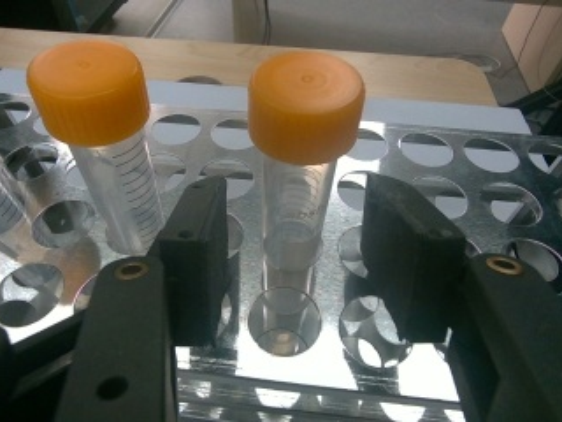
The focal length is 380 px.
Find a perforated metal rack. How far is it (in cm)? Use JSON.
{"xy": [311, 356], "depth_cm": 9.3}
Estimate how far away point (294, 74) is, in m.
0.069
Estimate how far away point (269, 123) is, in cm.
6.7
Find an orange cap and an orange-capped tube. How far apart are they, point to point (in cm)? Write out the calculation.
Orange cap: at (86, 74), depth ≈ 7.0 cm
Orange-capped tube: at (306, 87), depth ≈ 6.7 cm
Difference in the image plane ≈ 4.0 cm
Depth difference = 7.0 − 6.7 = 0.3 cm
Total distance = √(difference in the image plane² + depth difference²) = √(4.0² + 0.3²) = 4.0 cm
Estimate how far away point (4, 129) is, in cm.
14.3
